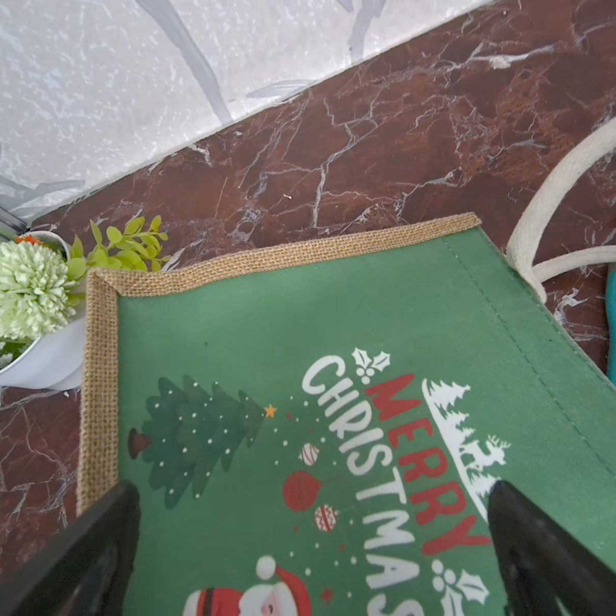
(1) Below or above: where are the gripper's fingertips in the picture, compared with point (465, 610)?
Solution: Above
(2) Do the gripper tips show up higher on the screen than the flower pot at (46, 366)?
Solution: No
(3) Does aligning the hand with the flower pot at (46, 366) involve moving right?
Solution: No
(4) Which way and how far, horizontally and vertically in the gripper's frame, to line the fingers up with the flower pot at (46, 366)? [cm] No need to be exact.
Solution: 22 to the left, 8 down
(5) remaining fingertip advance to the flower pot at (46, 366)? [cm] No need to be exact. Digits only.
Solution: 17
